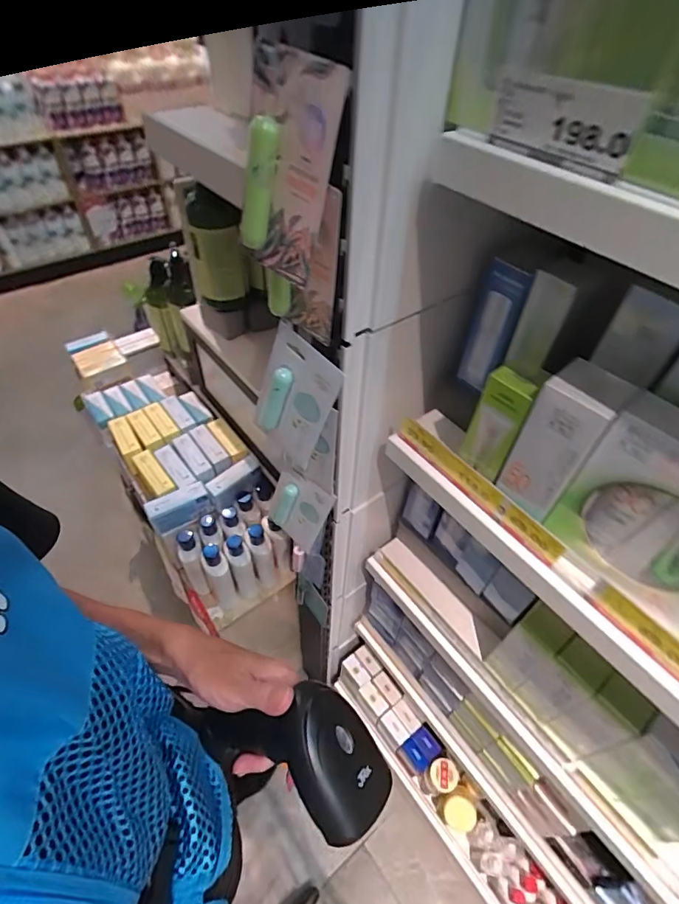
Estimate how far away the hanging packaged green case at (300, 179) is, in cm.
29.3
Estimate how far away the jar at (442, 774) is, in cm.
101.6
